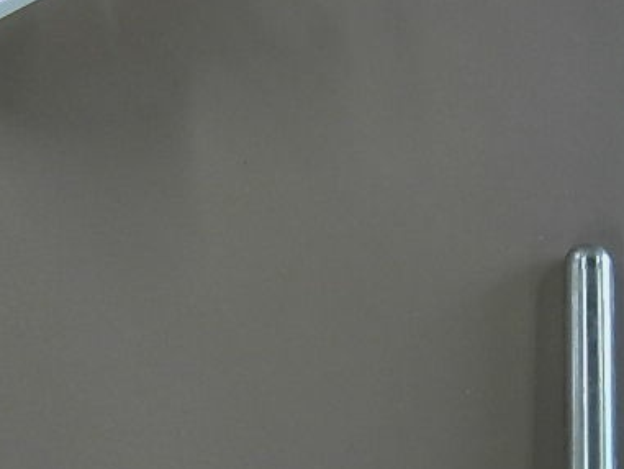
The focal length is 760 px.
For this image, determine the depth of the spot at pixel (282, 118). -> 0.397 m.
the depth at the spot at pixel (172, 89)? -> 0.403 m.
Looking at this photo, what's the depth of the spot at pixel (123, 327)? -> 0.397 m.
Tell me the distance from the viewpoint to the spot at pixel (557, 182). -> 0.385 m.
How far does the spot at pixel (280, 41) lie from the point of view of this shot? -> 0.400 m.
